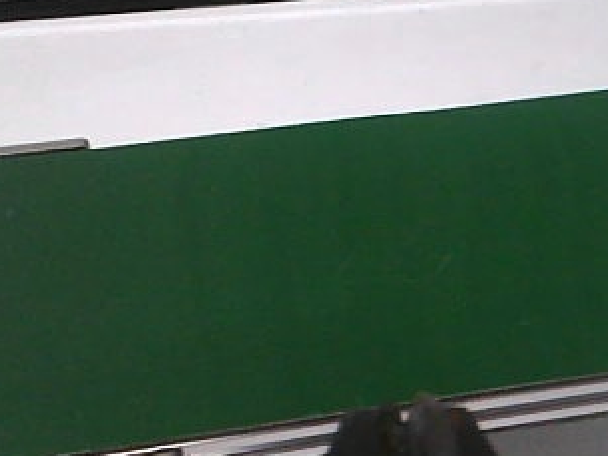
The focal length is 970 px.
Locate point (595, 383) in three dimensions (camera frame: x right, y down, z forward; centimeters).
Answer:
(9.9, 5.3, 32.6)

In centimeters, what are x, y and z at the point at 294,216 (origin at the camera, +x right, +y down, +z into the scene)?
(-0.4, -0.5, 39.0)

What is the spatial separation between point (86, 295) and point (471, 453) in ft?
0.935

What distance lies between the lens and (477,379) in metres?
0.328

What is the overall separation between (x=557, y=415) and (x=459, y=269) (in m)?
0.065

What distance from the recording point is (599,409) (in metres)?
0.336

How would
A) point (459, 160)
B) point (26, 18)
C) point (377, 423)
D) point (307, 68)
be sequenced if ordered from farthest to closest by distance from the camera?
point (26, 18) → point (307, 68) → point (459, 160) → point (377, 423)

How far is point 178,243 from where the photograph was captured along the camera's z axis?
38.3 centimetres

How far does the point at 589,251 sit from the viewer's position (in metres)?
0.365

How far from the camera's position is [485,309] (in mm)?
349

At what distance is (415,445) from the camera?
0.108 metres

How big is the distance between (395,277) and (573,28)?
29.1 cm

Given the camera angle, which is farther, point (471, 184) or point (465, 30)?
point (465, 30)

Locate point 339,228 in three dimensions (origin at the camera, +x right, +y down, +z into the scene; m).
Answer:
(0.014, 0.000, 0.383)

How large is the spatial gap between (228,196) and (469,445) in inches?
11.99

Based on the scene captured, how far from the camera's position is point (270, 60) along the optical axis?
577mm

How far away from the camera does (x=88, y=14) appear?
61.9 centimetres

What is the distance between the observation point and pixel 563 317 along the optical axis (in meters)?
0.344

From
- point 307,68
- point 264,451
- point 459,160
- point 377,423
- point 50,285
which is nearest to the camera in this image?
point 377,423

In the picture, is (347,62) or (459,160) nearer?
(459,160)

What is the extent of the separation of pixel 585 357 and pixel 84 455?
0.556 ft

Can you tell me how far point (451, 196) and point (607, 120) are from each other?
8.4 cm

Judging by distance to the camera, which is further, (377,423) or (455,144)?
(455,144)
